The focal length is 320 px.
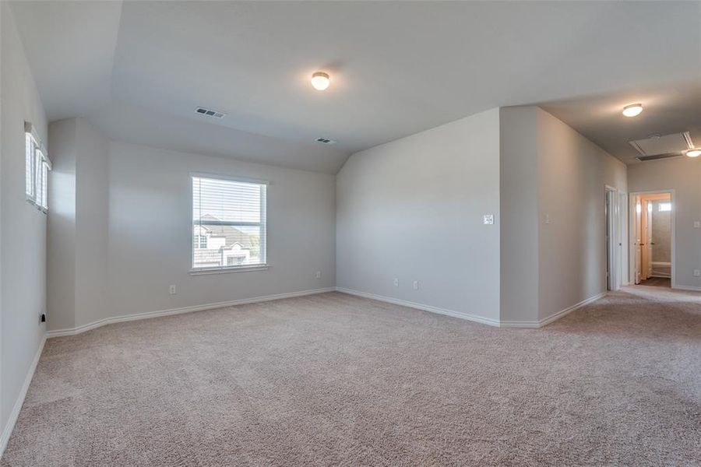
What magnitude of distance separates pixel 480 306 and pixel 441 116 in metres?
2.53

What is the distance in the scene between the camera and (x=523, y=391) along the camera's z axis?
92.3 inches

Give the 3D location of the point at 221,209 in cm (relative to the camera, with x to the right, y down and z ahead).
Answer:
(-208, -38, 525)

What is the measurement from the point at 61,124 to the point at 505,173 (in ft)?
17.2

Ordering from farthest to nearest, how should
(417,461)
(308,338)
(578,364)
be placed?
(308,338)
(578,364)
(417,461)

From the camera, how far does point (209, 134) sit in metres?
4.65

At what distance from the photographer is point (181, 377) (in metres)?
2.63

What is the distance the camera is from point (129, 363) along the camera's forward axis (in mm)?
2902

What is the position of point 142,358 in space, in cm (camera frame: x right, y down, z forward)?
(-193, 116, 303)

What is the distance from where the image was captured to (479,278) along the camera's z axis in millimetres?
4191

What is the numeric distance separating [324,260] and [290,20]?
4613 mm

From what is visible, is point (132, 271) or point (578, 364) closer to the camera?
point (578, 364)

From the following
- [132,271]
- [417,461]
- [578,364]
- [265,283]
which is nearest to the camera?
[417,461]

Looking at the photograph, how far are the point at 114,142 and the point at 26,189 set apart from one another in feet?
6.99

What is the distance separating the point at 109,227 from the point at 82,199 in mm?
495

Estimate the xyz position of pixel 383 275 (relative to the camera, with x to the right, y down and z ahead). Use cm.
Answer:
(57, 72, 559)

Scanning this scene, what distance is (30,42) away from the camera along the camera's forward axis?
7.43 feet

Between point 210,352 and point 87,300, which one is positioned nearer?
point 210,352

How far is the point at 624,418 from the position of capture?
2.01 m

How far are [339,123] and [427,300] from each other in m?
2.87

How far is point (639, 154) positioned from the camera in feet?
20.0

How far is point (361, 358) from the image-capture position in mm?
3012

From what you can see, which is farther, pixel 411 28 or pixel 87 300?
pixel 87 300
